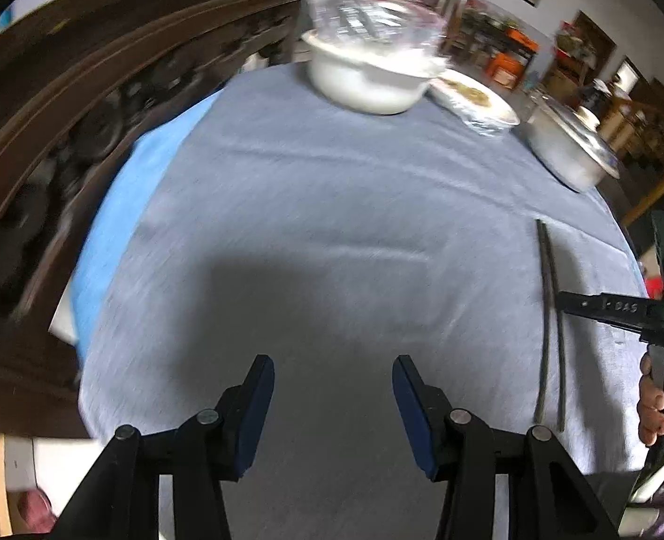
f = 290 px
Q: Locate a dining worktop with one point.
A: [331, 211]
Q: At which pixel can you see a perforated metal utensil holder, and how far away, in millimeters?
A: Can't see any perforated metal utensil holder.
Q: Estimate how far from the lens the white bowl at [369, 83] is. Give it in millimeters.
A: 273 millimetres.
